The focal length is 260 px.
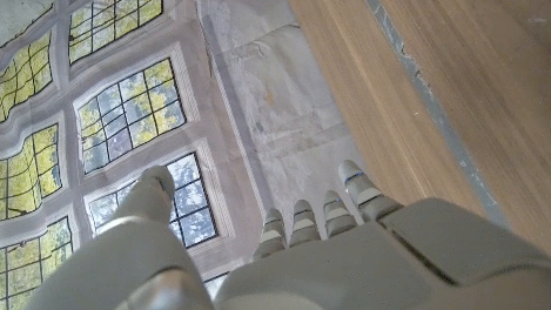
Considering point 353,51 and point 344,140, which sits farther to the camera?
point 344,140

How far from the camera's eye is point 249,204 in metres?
0.49

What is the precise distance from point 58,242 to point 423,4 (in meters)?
0.75

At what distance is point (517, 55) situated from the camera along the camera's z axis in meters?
0.15

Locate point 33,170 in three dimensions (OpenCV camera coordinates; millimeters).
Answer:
(-616, 38, 632)

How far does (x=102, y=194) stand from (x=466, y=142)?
0.63 m

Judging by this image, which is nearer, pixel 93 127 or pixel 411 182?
pixel 411 182

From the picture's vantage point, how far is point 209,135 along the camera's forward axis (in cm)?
54.0

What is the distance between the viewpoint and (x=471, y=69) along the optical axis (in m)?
0.19

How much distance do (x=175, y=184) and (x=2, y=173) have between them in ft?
1.76

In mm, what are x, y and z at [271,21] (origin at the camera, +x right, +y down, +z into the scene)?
(-10, -265, 596)

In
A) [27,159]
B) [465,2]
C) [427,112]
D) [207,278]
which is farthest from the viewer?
[27,159]

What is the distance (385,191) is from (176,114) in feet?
1.43

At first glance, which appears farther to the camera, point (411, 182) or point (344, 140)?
point (344, 140)

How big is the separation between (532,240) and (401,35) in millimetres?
176

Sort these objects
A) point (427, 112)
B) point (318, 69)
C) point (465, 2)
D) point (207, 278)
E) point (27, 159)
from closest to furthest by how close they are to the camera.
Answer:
point (465, 2)
point (427, 112)
point (207, 278)
point (318, 69)
point (27, 159)

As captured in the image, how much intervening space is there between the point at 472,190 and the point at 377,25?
16.8 cm

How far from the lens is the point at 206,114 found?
0.55 m

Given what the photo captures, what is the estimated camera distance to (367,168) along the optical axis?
48.7 cm

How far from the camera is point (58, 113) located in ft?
2.11

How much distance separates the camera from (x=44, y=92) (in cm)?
67.6

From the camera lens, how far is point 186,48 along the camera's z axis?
60.6 centimetres

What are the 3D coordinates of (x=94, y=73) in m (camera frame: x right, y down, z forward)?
(-0.444, -0.182, 0.634)
